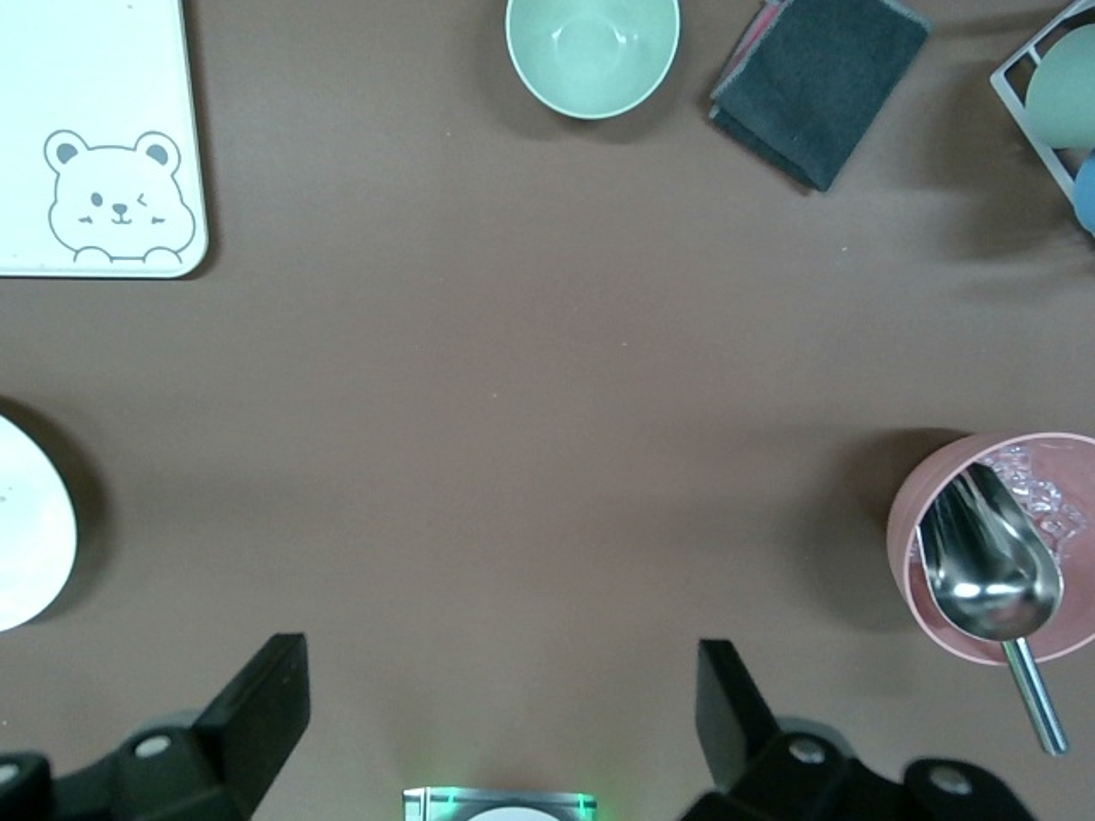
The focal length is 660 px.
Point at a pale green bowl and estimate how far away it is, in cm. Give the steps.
Location: (591, 59)
Edge pixels: (512, 59), (673, 59)
Size in pixels = 673 - 512 = 161 px
Physical size ≈ 11.4 cm
Depth = focal length * physical size / size in pixels = 660 * 11.4 / 161 = 46.7 cm
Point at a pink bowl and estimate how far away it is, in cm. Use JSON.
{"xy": [1063, 457], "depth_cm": 53.9}
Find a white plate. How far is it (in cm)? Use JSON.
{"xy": [36, 505], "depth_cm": 57.0}
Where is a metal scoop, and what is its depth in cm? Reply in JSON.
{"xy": [994, 573], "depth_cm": 53.0}
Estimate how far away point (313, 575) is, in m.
0.60
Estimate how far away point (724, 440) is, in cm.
57.7
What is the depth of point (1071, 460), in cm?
53.7
